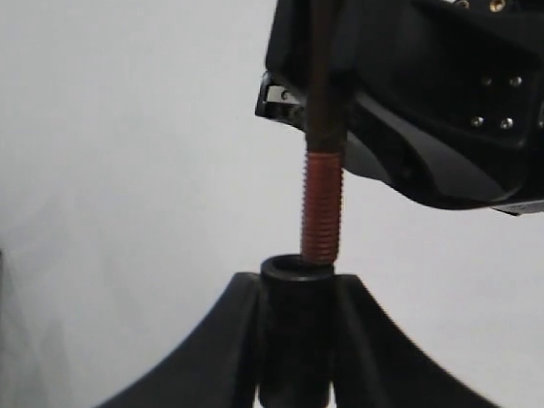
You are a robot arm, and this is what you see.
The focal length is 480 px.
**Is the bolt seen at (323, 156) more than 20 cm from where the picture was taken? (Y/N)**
N.

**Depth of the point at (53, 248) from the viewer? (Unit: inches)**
The depth is 43.1 in.

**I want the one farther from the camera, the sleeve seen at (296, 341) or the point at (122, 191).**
The point at (122, 191) is further away.

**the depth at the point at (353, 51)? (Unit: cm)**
Approximately 9.9 cm.

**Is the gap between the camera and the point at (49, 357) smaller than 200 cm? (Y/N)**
Y.

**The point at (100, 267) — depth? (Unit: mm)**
It's about 1023 mm away.

